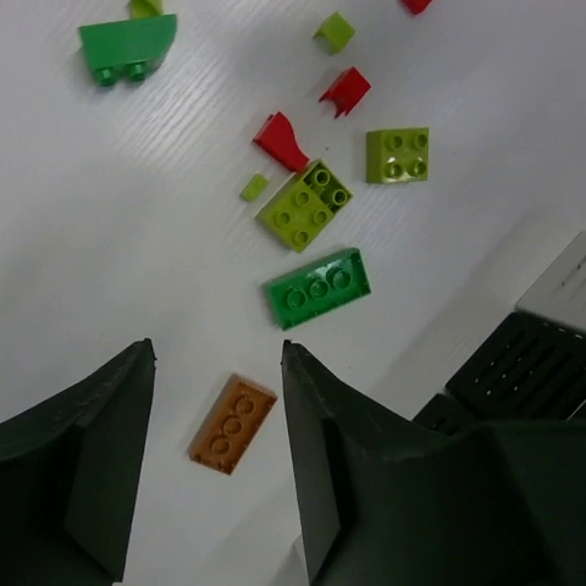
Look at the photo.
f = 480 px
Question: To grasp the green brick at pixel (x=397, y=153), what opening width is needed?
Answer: 0.036 metres

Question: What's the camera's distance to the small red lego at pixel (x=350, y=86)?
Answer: 0.272 metres

